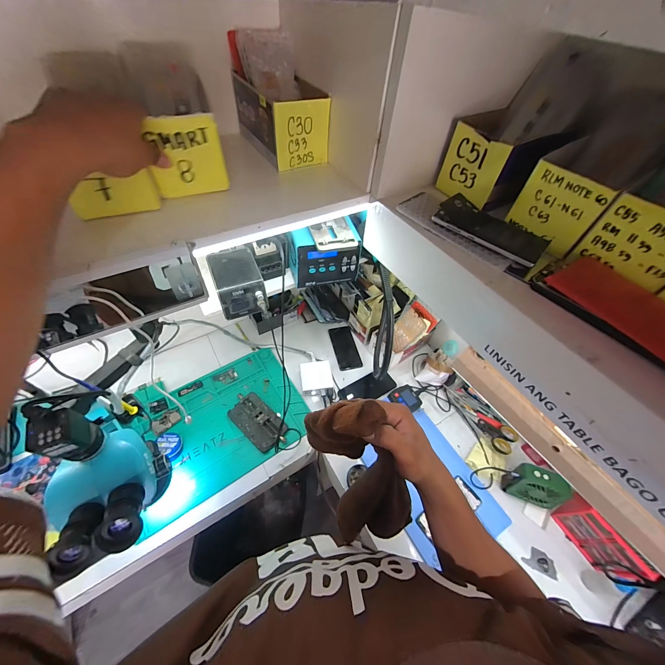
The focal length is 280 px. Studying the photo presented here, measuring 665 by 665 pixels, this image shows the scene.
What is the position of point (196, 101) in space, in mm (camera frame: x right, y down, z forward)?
(-204, -345, 423)

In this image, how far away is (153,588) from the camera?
41.95 inches

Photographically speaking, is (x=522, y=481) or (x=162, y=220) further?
(x=522, y=481)

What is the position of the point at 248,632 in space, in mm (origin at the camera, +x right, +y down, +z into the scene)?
(-58, 209, 197)

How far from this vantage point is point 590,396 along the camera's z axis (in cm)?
28.5

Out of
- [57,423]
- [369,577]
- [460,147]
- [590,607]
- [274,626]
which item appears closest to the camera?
[274,626]

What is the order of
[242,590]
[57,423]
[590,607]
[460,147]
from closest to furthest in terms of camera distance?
[242,590], [57,423], [460,147], [590,607]

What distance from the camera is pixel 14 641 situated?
135 millimetres

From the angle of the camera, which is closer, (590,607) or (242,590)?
(242,590)

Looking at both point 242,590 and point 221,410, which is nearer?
point 242,590

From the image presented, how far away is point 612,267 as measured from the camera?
32.8cm

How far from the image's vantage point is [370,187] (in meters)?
0.443

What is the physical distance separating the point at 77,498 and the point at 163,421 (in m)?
0.338

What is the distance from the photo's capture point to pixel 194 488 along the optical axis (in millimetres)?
645

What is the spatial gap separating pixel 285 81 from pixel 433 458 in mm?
621

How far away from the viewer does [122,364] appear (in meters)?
0.543

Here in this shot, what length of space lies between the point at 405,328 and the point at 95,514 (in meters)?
0.720

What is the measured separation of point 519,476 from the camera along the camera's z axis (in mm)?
613

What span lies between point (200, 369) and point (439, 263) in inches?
29.26

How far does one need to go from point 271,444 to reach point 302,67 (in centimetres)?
76.2

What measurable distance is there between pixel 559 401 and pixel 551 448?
0.066 metres

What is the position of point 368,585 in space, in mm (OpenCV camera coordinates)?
(31, 215, 240)

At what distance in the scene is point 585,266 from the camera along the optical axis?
314 mm
